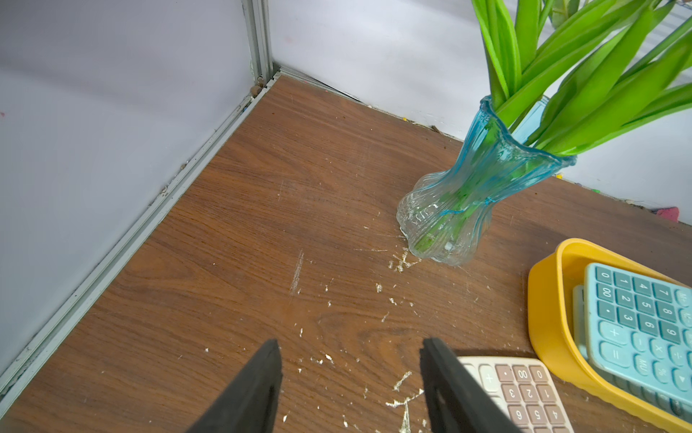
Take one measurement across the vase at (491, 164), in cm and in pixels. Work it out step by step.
Physical span ≈ 18.4 cm
Edges: (408, 242), (540, 120)
Span in the image = √((540 − 408)² + (242 − 120)²) = 180 px
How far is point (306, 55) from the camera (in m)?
0.461
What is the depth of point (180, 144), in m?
0.365
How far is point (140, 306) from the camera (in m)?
0.256
